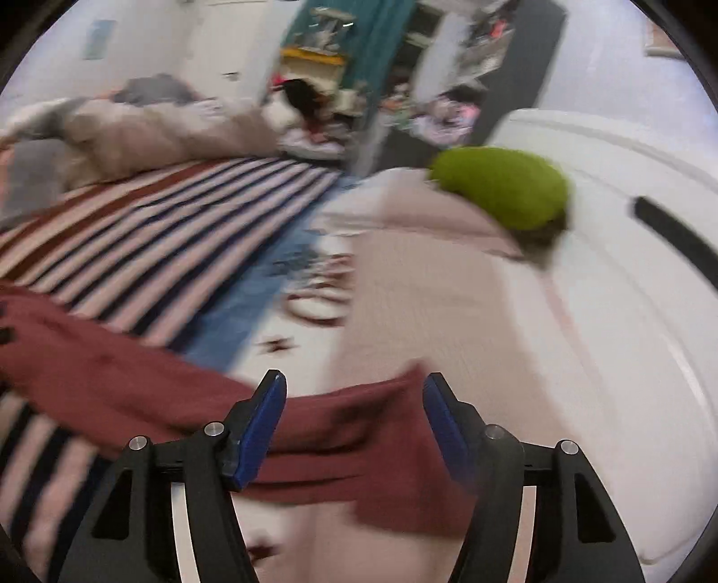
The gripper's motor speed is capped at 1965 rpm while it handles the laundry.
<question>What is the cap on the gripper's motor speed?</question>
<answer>1965 rpm</answer>
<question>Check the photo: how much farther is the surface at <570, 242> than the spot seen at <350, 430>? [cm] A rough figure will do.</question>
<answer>25 cm</answer>
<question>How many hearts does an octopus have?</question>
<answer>An octopus has three hearts.</answer>
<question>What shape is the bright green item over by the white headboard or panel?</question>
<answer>It has a plump, rounded, roughly oval shape.</answer>
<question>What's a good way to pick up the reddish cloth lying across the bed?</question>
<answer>Pinch a raised fold of the fabric between the fingers and lift it slowly so it doesn't drag other bedding along.</answer>
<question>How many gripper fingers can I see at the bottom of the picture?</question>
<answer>There are two gripper fingers.</answer>
